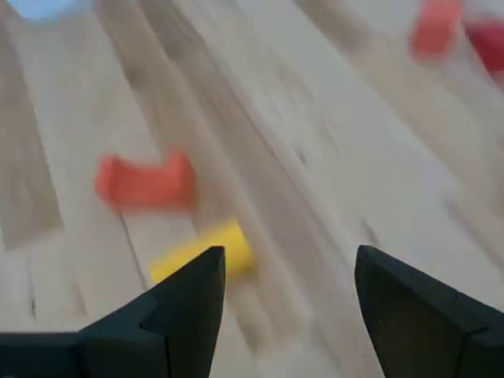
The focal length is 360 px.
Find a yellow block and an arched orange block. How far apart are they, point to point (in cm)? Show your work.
Yellow block: at (224, 237), depth: about 21.8 cm
Arched orange block: at (136, 187), depth: about 24.9 cm
Gap across the image: about 7.2 cm
Depth gap = 24.9 - 21.8 = 3.1 cm
Total distance = sqrt(gap across the image^2 + depth gap^2) = sqrt(7.2^2 + 3.1^2) = 7.8 cm
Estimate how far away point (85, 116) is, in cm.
31.0
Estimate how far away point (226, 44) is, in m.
0.324
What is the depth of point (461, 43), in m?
0.289
